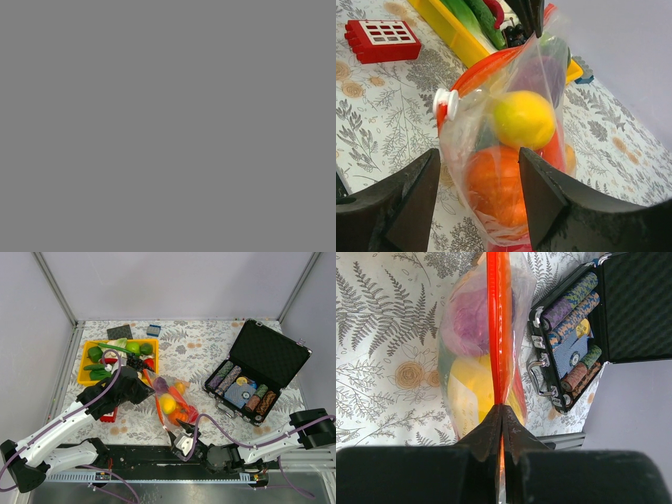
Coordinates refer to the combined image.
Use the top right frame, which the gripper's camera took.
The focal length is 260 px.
Measured at the fingertips, my distance to the orange pumpkin @ <493, 185> is 4.2 centimeters.
